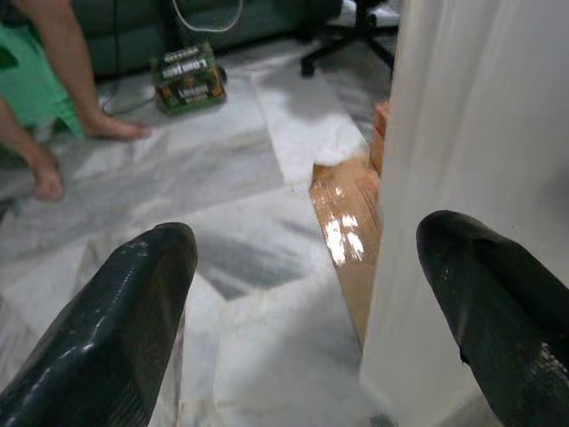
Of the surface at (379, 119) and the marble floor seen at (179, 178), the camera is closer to the surface at (379, 119).
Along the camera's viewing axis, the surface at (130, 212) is 105.4 cm out.
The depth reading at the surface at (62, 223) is 106.7 cm.
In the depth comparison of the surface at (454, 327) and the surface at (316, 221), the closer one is the surface at (454, 327).
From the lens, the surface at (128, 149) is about 125.0 cm away.
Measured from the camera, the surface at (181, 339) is 80.4 cm away.
